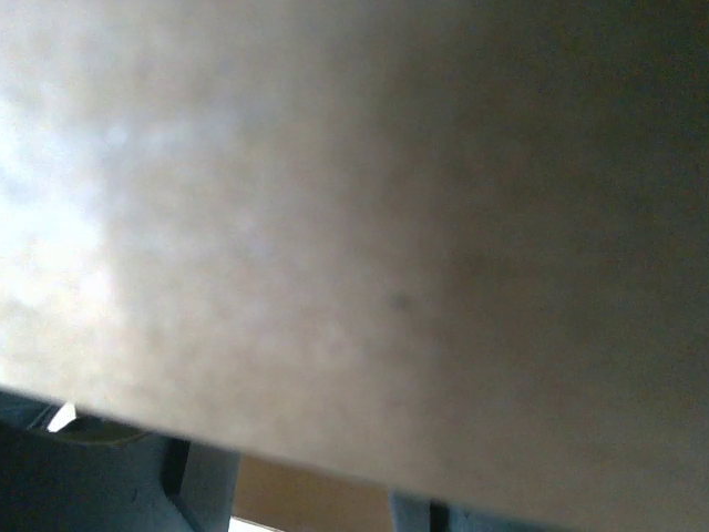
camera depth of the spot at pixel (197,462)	0.079 metres
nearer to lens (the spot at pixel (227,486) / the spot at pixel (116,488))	The spot at pixel (116,488)
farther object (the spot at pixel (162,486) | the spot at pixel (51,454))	The spot at pixel (162,486)
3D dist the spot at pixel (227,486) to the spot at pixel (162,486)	0.042 metres
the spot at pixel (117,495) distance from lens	0.053 metres
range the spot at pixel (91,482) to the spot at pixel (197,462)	0.033 metres
